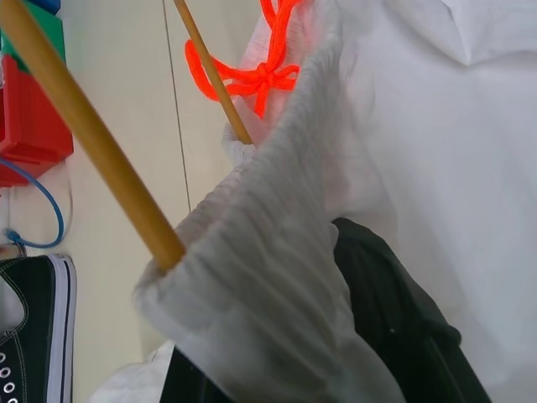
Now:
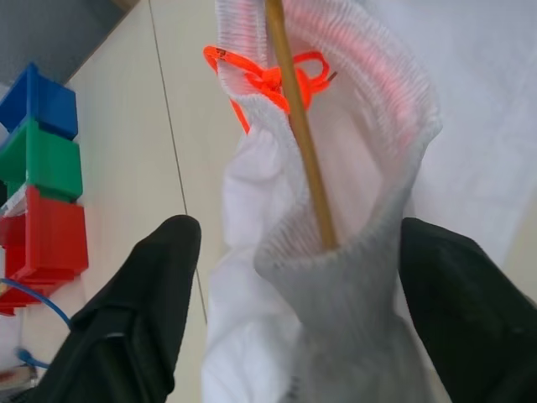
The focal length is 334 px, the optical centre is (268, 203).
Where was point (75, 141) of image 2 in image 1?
[57, 16]
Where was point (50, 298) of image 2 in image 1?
[38, 179]
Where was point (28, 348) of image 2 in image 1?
[16, 229]
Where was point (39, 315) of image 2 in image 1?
[24, 198]
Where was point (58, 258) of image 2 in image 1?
[40, 137]
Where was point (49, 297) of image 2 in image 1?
[36, 178]
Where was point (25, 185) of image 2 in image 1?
[1, 54]
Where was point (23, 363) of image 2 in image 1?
[12, 242]
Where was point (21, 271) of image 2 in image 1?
[1, 144]
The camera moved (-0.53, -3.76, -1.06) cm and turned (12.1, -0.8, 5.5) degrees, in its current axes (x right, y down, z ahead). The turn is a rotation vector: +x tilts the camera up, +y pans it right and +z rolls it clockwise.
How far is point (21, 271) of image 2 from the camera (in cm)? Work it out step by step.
Same point in image 1: (1, 144)
Lens distortion: small
Without the rotation = (1, 144) rotated by (-12.1, 0.8, -5.5) degrees = (9, 240)
Shift in y = 240 - 271 = -31 px
Pixels from centre = 240 - 203 = 37 px
Depth = (focal length * move down - pixels from centre * move ahead) / shift = (334 * (-3.76) - 37 * (-1.06)) / (-31) = (-1255.84 - (-39.22)) / (-31) = -1216.62 / (-31) = 39.2 cm
